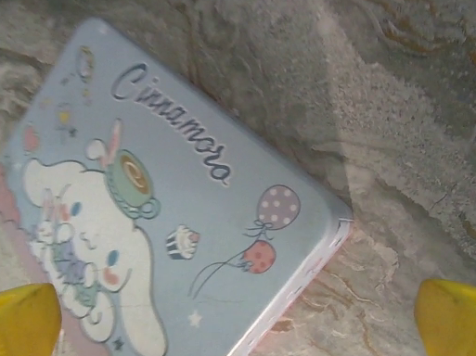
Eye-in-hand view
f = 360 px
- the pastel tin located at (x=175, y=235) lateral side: Left
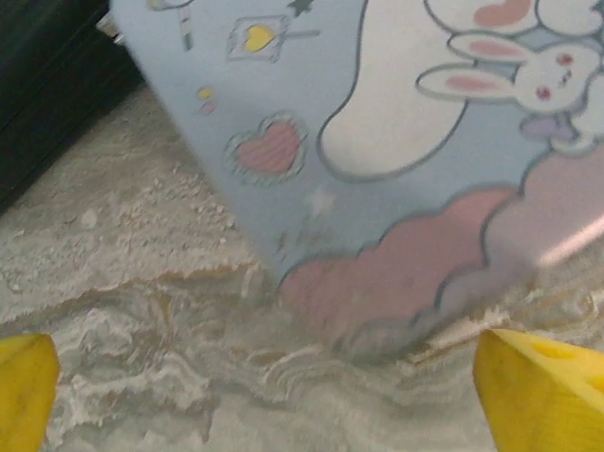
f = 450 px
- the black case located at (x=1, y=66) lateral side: Left
